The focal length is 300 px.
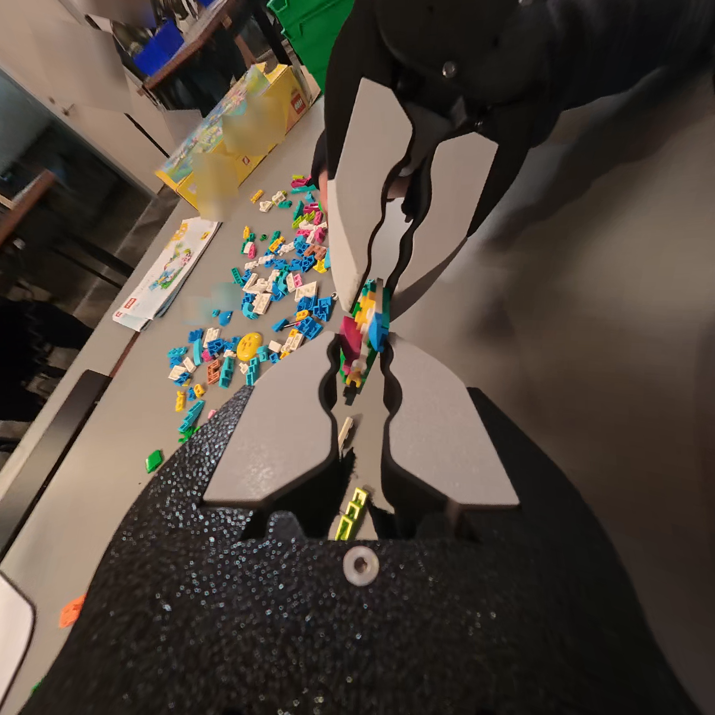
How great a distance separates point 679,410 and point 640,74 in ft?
0.724

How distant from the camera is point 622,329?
0.529ft

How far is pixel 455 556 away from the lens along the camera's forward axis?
0.051 m

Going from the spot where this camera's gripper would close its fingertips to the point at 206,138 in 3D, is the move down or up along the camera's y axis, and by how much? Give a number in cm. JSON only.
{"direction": "up", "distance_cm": 35.2}

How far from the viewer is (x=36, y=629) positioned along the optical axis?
27.3cm

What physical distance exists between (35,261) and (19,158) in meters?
2.616

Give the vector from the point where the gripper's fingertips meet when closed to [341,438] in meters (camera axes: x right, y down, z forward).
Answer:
(-0.011, 0.064, 0.061)

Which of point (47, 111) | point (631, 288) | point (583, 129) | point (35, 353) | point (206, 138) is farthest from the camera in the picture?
point (47, 111)

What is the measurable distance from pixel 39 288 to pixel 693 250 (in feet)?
14.159

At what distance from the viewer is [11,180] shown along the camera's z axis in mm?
2642

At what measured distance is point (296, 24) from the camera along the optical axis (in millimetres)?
375

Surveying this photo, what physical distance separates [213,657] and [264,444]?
0.131 feet

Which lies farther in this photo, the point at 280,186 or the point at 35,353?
the point at 35,353

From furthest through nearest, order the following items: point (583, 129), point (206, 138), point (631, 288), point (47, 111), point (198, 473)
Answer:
point (47, 111) > point (206, 138) > point (583, 129) > point (631, 288) > point (198, 473)

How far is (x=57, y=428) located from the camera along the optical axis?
0.432m

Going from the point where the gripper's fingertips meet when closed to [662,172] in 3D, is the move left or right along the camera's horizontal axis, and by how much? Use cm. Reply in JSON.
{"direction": "right", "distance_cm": 19.0}

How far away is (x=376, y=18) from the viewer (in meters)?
0.116

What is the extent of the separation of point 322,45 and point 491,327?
1.458 ft

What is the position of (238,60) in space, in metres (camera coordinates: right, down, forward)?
(-0.835, -2.080, 2.099)

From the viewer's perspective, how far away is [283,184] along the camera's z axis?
17.00 inches

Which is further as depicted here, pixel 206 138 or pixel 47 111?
pixel 47 111

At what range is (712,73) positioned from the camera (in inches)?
7.85

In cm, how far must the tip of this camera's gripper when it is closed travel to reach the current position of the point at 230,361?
20.6

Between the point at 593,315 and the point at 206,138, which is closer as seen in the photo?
the point at 593,315

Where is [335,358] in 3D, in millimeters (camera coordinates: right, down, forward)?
(-9, 0, 119)

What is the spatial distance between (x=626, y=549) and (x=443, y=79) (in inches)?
8.21

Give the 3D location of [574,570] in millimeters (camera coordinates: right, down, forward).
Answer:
(38, 37, 53)
